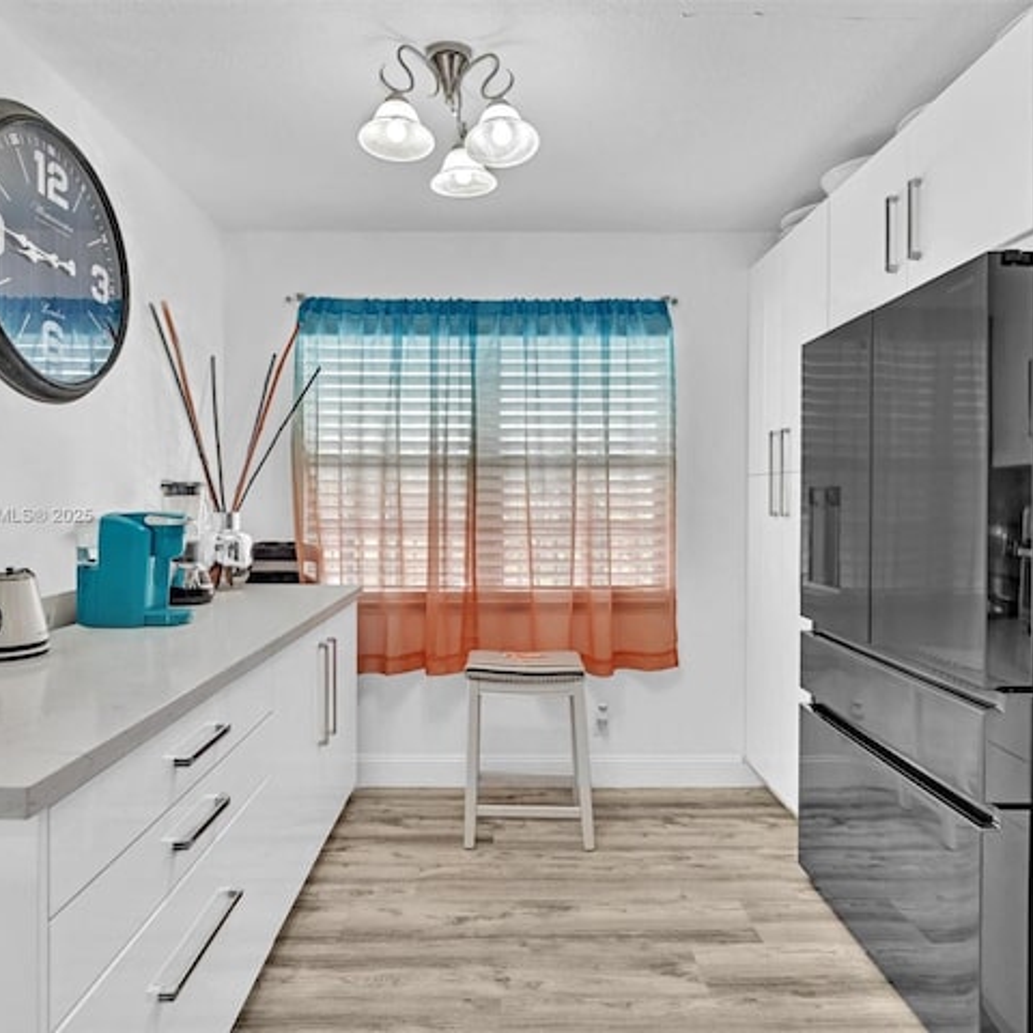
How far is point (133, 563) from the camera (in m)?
2.217
